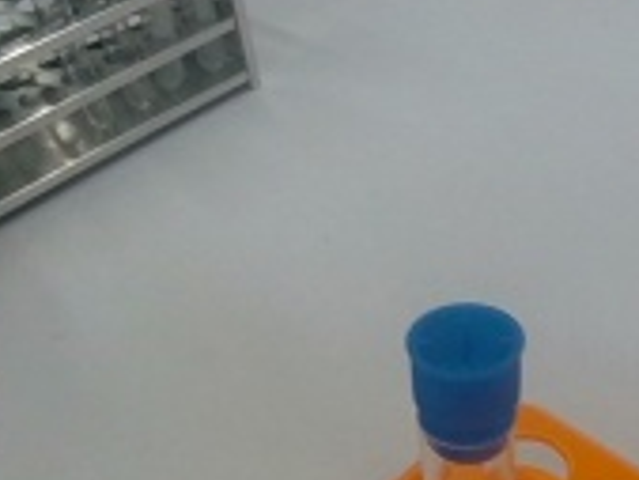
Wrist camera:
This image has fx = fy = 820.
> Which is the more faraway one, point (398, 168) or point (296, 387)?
point (398, 168)
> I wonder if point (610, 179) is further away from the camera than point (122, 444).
yes
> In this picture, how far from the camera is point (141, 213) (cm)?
36.9
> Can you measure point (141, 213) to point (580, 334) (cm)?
19.6
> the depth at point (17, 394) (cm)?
29.6
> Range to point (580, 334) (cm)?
28.1
